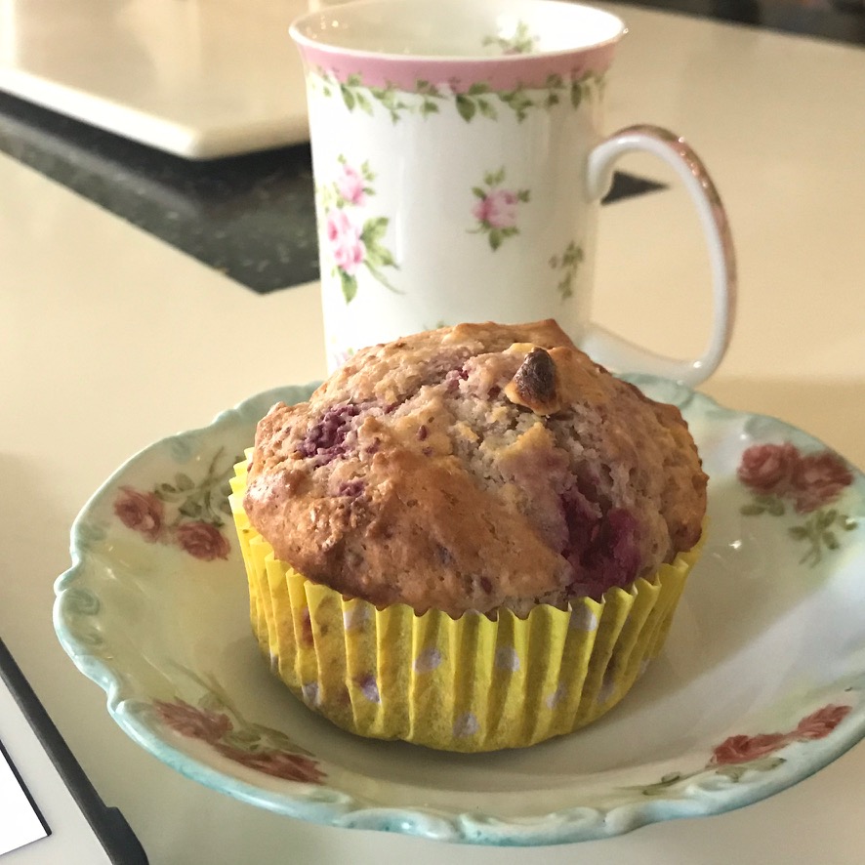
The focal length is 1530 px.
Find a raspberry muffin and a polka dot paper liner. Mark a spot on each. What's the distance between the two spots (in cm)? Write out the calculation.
Raspberry muffin: pixel (468, 536), depth ≈ 24.6 cm
Polka dot paper liner: pixel (453, 657), depth ≈ 24.9 cm
Difference in the image plane ≈ 2.0 cm
Depth difference = 24.9 - 24.6 = 0.3 cm
Distance = √(difference in the image plane² + depth difference²) = √(2.0² + 0.3²) = 2.0 cm
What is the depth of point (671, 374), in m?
0.328
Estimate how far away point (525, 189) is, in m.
0.308
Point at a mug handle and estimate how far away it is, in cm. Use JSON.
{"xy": [714, 240], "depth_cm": 31.7}
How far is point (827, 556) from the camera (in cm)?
27.6
